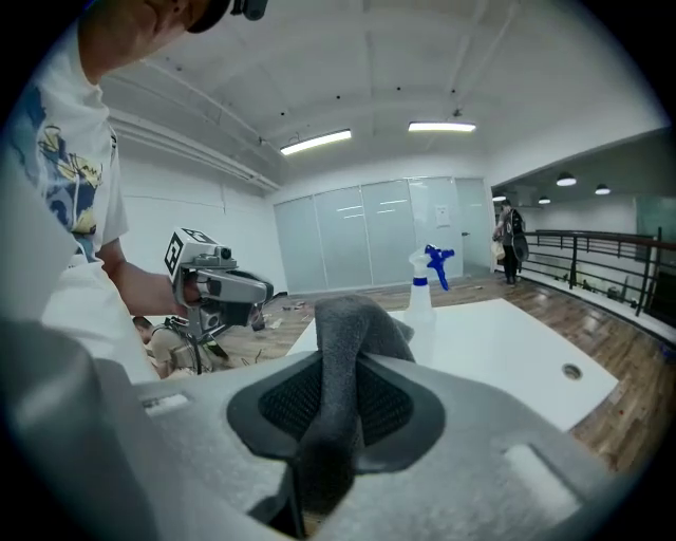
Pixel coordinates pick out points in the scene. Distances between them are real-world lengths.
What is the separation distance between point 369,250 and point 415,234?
3.690 ft

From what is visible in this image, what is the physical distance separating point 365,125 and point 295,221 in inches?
106.04

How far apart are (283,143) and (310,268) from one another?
2.95m

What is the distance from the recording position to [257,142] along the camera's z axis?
250.9 cm

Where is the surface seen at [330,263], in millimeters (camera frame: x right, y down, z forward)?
(-247, -178, 3744)

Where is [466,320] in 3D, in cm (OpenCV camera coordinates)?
(46.6, 18.4, 48.8)

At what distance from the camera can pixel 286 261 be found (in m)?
3.91

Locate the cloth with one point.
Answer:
(344, 339)

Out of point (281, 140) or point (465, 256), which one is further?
point (465, 256)

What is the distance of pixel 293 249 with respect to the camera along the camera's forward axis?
3.82 m

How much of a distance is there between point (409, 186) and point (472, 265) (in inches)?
96.27

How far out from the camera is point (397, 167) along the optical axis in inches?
122.78

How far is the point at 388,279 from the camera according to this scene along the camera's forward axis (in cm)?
362.9

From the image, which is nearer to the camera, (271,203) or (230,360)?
(230,360)

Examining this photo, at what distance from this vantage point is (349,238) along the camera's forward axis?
3571 mm

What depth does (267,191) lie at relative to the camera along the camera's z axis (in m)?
3.65

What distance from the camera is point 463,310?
0.56m

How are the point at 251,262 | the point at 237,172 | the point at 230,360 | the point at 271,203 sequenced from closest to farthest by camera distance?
the point at 230,360 → the point at 237,172 → the point at 251,262 → the point at 271,203
